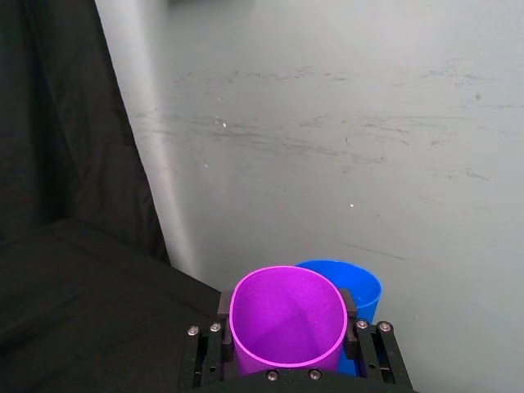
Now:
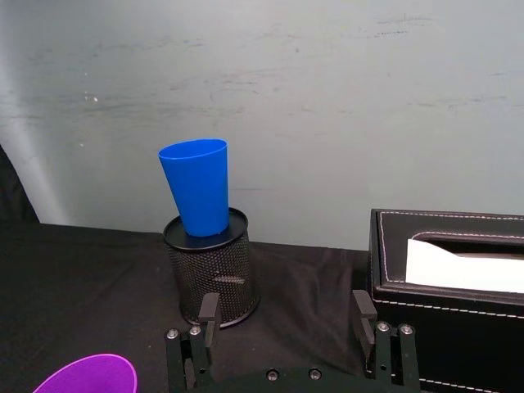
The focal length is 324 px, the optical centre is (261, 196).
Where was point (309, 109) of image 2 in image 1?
[480, 175]
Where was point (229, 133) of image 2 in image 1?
[361, 183]
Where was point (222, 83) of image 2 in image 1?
[363, 126]
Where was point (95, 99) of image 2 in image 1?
[224, 125]
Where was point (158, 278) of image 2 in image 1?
out of view
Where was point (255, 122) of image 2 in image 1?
[397, 177]
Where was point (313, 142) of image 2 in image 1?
[475, 217]
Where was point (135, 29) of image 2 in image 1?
[273, 58]
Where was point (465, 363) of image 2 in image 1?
out of view
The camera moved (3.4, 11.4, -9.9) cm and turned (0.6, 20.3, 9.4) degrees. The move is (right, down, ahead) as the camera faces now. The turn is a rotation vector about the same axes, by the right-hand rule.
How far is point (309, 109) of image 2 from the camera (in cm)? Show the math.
Match in image 1: (480, 175)
Lens distortion: small
Without the rotation = (480, 175) rotated by (-0.6, -20.3, -9.4) degrees = (336, 159)
Parallax in y = 159 - 109 = 50 px
Pixels from centre = 159 - 196 = -37 px
Depth = (focal length * move down - pixels from centre * move ahead) / parallax = (324 * 11.4 - (-37) * (-9.9)) / 50 = (3693.6 - 366.3) / 50 = 3327.3 / 50 = 66.5 cm
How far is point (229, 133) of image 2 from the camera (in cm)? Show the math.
Match in image 1: (361, 183)
Lens distortion: small
Without the rotation = (361, 183) rotated by (-0.6, -20.3, -9.4) degrees = (241, 181)
Parallax in y = 181 - 133 = 48 px
Pixels from centre = 181 - 196 = -15 px
Depth = (focal length * move down - pixels from centre * move ahead) / parallax = (324 * 11.4 - (-15) * (-9.9)) / 48 = (3693.6 - 148.5) / 48 = 3545.1 / 48 = 73.9 cm
